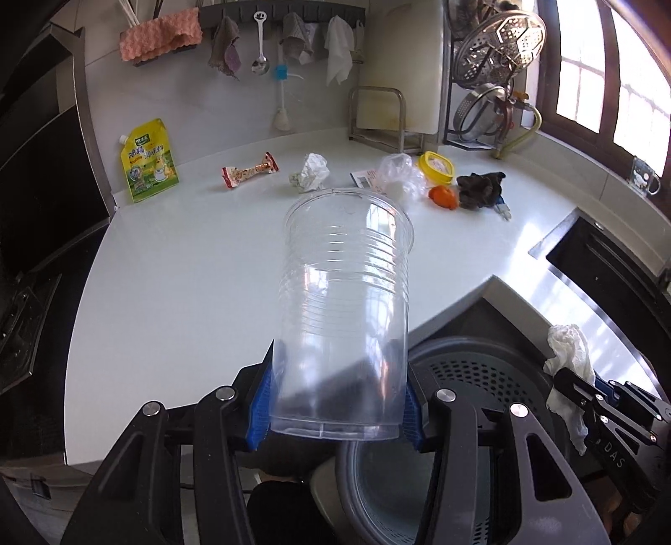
(1) What's the camera's distance to the point at (389, 186) (inches)?
Solution: 13.8in
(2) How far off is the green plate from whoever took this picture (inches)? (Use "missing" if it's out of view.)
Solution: missing
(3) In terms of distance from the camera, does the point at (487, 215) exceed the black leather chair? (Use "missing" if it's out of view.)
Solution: missing
(4) Camera distance of the point at (462, 194) (inches)?
Solution: 14.6in
(5) Find a yellow pouch. Give the pixel, then the depth in inches. (Use "missing" if it's out of view.)
Solution: (149, 161), 17.0in
